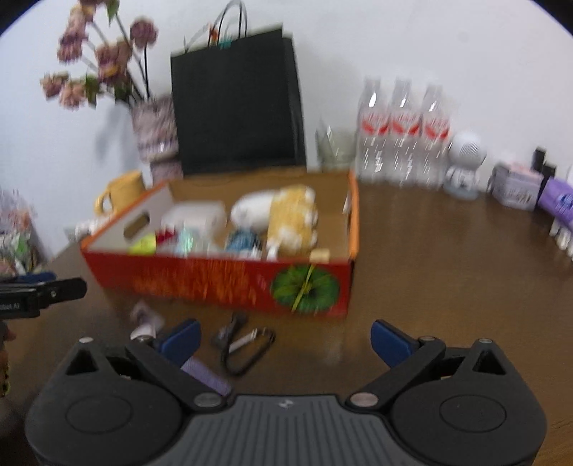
| closer one (point 342,376, point 132,57) | point 342,376 |
| point 423,357 range from camera (centimetres) | 7 |
| further back: point 345,447 or point 478,101 | point 478,101 |
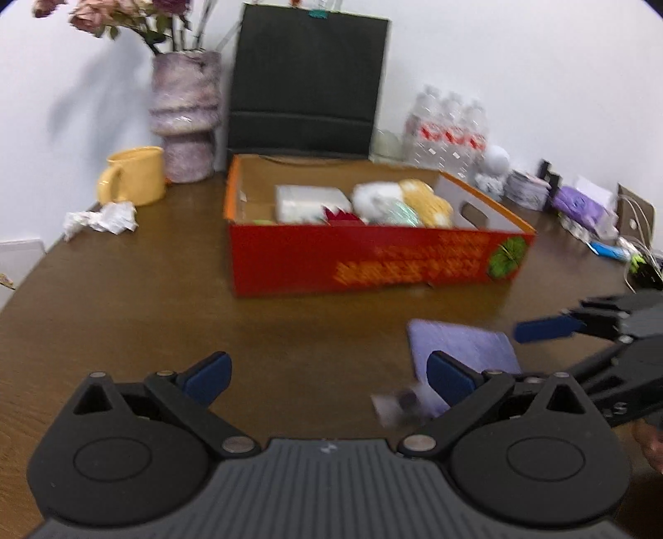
| closer one (point 279,347, point 320,19) | point 279,347 |
| point 314,194 range from camera (centimetres) | 37 |
| further back: point 67,222 or point 571,353 | point 67,222 |
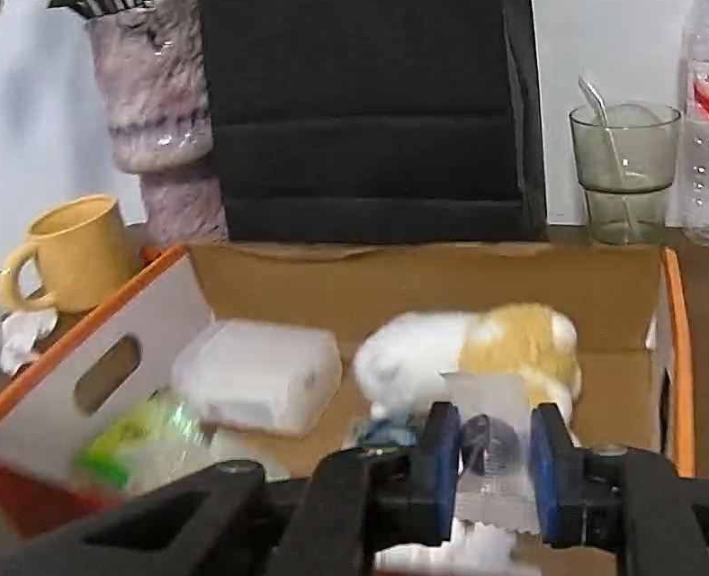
| closer one (point 412,388, point 440,216) | point 412,388 |
| point 383,219 range from camera (centimetres) | 51 |
| further back: point 694,526 or point 658,314 | point 658,314 |
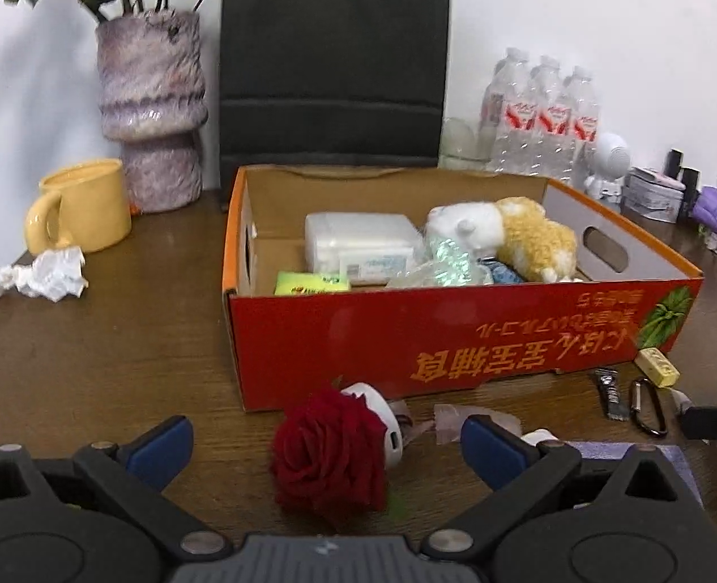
| closer one (point 152,464, point 559,37) | point 152,464 |
| point 457,119 range from camera (centimetres) | 58 |
| further back: point 364,321 or point 160,372 | point 160,372 |
